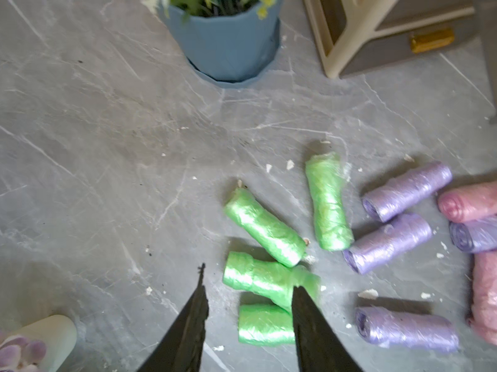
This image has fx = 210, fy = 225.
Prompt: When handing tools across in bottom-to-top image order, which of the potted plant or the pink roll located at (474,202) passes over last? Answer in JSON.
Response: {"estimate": "the potted plant"}

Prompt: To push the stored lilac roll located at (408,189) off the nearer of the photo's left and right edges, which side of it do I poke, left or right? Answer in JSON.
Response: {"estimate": "left"}

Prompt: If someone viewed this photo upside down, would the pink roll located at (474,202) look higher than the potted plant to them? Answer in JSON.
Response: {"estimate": "yes"}

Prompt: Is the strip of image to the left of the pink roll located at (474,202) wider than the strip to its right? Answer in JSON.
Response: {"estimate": "yes"}

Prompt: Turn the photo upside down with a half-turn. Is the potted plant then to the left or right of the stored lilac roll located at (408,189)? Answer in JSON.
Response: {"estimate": "right"}

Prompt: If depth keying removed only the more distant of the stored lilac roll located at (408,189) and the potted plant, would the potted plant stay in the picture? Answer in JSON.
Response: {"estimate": "yes"}

